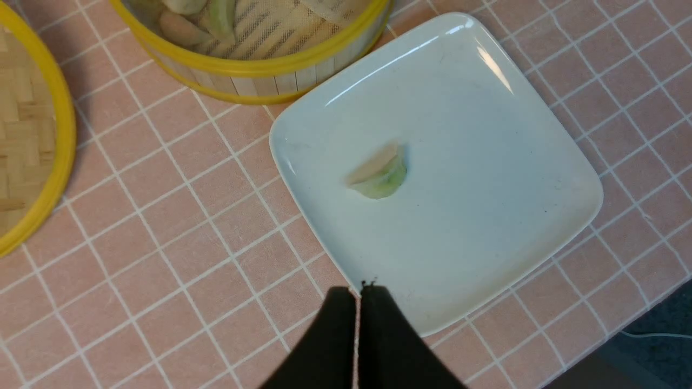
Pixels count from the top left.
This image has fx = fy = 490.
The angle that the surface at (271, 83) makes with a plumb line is 2°.
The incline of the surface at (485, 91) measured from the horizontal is 4°.
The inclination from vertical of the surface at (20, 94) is 71°.
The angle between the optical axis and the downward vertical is 12°.
